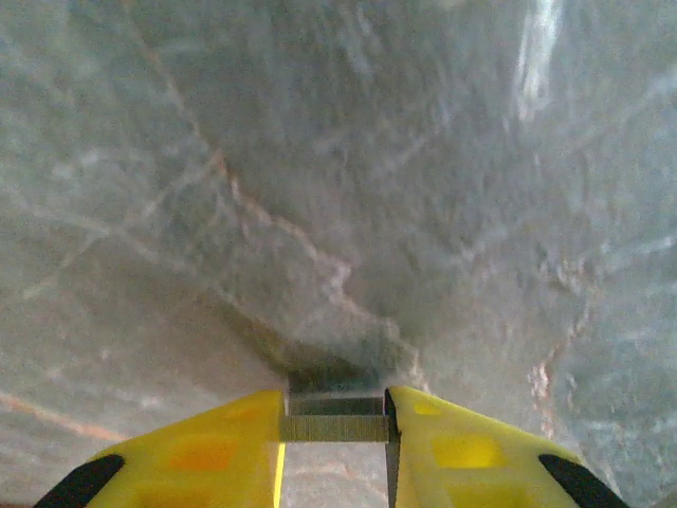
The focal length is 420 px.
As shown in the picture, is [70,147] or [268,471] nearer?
[70,147]

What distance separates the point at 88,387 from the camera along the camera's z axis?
0.091 meters

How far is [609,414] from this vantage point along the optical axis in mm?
110

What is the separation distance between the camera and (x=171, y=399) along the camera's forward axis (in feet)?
0.316

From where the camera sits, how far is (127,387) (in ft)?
0.301

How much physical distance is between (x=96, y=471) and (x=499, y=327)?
0.233 feet

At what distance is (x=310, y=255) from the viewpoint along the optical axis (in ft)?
0.208

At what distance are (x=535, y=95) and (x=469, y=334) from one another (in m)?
0.048

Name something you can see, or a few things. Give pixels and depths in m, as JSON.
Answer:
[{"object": "veined grey stone-look table", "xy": [317, 159], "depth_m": 0.051}]

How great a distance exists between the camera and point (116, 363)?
0.276 ft

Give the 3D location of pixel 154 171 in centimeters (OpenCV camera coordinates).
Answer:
(-2.2, -1.0, 5.2)

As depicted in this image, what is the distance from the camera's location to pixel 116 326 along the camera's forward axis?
2.95 inches

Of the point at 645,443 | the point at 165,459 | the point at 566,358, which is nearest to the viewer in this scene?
the point at 165,459

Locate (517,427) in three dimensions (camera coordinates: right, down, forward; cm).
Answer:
(5.1, 4.8, 11.4)

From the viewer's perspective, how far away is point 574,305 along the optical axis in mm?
75

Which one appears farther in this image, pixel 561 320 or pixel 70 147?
pixel 561 320

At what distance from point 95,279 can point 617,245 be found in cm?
8.2

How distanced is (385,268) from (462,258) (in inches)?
0.48
